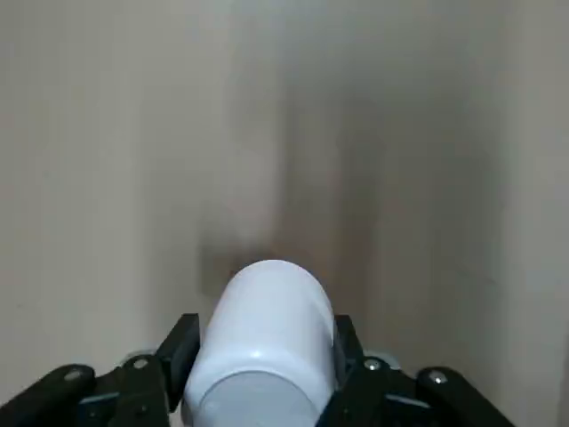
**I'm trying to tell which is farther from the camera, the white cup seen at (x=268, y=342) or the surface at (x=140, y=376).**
the white cup seen at (x=268, y=342)

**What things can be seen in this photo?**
A smooth white rounded object, two black gripper fingers with screws, and a plain beige-grey surface with blurry shadows or reflections.

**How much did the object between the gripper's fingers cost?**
I can't tell its price from the photo.

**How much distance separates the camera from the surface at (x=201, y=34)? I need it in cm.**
20.6cm

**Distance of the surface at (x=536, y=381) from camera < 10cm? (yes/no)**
no

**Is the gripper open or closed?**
The gripper's fingers are apart, with a white rounded object between them.

